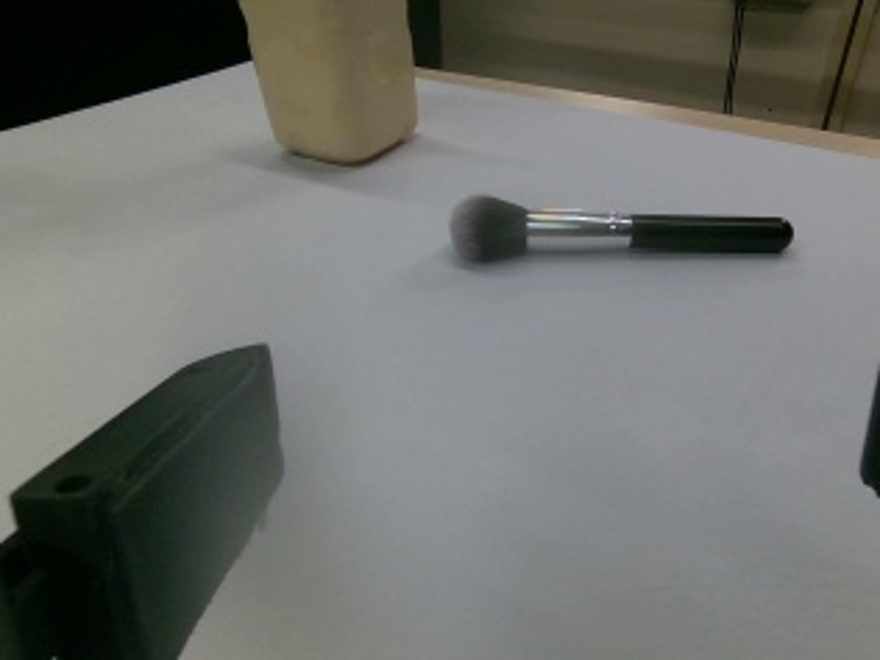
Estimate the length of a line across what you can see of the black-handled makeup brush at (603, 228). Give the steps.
True size ~ 16.1 cm
Edges: (452, 228), (789, 228)
Size in the image = 789 - 452 = 337 px
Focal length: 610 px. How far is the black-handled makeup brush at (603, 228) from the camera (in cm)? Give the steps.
Depth = focal length * true size / size in the image = 610 * 16.1 / 337 = 29.1 cm
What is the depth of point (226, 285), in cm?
28.6
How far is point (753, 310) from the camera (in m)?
0.26
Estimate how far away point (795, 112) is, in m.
1.39
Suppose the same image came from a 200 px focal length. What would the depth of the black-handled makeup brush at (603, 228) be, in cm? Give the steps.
Depth = focal length * true size / size in the image = 200 * 16.1 / 337 = 9.6 cm
